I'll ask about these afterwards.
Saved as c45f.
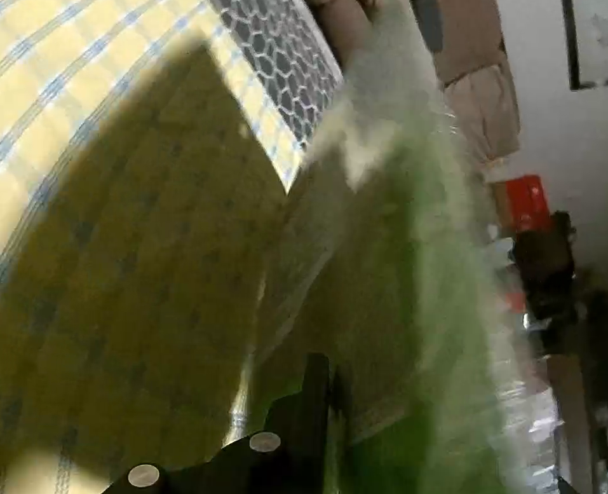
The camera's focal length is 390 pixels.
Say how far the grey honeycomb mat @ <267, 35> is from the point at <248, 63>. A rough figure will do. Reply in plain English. Between the grey honeycomb mat @ <267, 35> and the point at <248, 63>, the distance is 8 centimeters.
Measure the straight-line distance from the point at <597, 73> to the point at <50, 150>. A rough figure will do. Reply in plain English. From the point at <597, 73> to the point at <50, 150> it is 244 centimeters.
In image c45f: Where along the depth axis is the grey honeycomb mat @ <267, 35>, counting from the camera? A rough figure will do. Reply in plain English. The grey honeycomb mat @ <267, 35> is at a depth of 39 centimeters.
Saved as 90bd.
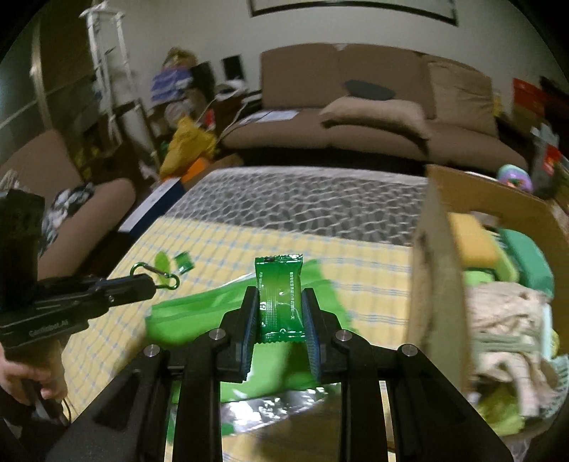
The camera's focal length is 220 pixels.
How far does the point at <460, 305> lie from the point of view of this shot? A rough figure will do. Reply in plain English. Relative to the camera, the point at <460, 305> sits at a depth of 11 centimeters.
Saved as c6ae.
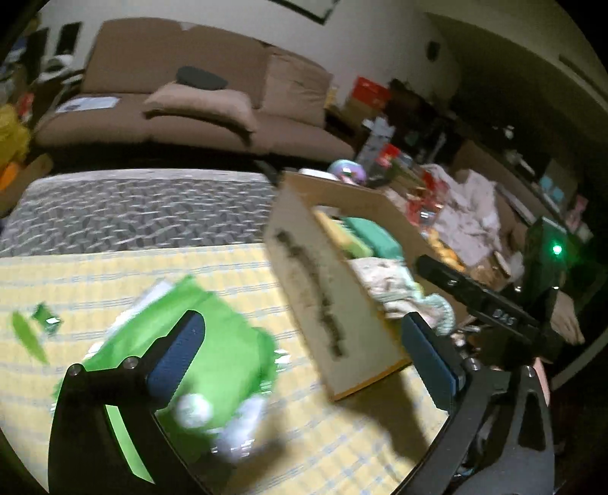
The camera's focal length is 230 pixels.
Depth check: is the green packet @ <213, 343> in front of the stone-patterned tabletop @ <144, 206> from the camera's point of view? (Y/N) Y.
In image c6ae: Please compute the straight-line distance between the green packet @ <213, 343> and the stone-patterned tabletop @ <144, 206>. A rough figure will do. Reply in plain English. Measured in 3D, the distance from the green packet @ <213, 343> to the stone-patterned tabletop @ <144, 206> is 32 centimeters.
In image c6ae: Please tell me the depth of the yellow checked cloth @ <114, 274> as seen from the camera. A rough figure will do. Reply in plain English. The yellow checked cloth @ <114, 274> lies at roughly 27 centimeters from the camera.
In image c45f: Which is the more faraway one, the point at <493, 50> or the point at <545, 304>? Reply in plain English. Of the point at <493, 50> and the point at <545, 304>, the more distant from the viewpoint is the point at <545, 304>.
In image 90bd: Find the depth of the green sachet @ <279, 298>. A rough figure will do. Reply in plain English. Judging by eye, the green sachet @ <279, 298> is 12 centimeters from the camera.
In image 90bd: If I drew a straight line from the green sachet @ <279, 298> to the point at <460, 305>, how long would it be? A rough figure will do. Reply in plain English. The direct distance between the green sachet @ <279, 298> and the point at <460, 305> works out to 13 centimeters.
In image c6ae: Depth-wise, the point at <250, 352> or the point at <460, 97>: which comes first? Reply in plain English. Of the point at <250, 352> and the point at <460, 97>, nearest the camera position is the point at <250, 352>.
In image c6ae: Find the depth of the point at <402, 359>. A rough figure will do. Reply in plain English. The z-distance from the camera to the point at <402, 359> is 19 centimeters.
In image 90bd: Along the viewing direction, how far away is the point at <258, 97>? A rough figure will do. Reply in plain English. The range from the camera to the point at <258, 97> is 143 centimeters.
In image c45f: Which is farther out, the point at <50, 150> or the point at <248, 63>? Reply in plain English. Between the point at <248, 63> and the point at <50, 150>, the one that lies farther from the camera is the point at <248, 63>.
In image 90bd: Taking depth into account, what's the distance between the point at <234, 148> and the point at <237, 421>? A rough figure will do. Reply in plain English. From the point at <234, 148> to the point at <237, 421> it is 121 centimeters.
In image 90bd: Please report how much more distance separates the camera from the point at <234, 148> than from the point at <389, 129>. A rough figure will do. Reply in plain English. The camera's distance to the point at <234, 148> is greater than its distance to the point at <389, 129> by 34 centimeters.
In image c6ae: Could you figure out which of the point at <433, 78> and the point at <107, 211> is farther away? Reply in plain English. Between the point at <433, 78> and the point at <107, 211>, the one lying at greater depth is the point at <433, 78>.
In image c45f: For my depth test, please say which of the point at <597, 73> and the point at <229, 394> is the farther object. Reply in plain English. Of the point at <597, 73> and the point at <229, 394>, the one with the larger depth is the point at <597, 73>.
